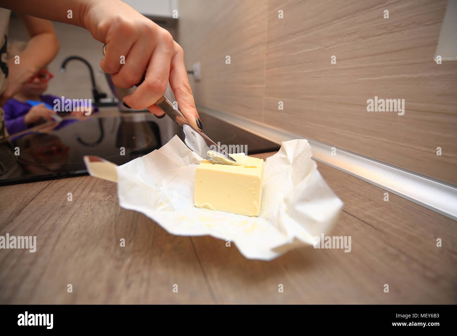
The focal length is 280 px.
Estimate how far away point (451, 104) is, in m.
0.264
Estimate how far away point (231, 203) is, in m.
0.278
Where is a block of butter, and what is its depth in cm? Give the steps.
Pixel: (231, 185)
Endpoints: (195, 188), (263, 182)
Apparent size = sqrt((263 - 195)**2 + (188 - 182)**2) = 68 px
Physical size ~ 6.9 cm
Depth = focal length * physical size / apparent size = 280 * 6.9 / 68 = 28.4 cm
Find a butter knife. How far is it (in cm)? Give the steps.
Pixel: (192, 133)
Endpoints: (103, 47), (235, 164)
Apparent size = sqrt((235 - 103)**2 + (164 - 47)**2) = 176 px
Physical size ~ 20.3 cm
Depth = focal length * physical size / apparent size = 280 * 20.3 / 176 = 32.3 cm
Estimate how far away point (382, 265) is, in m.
0.210
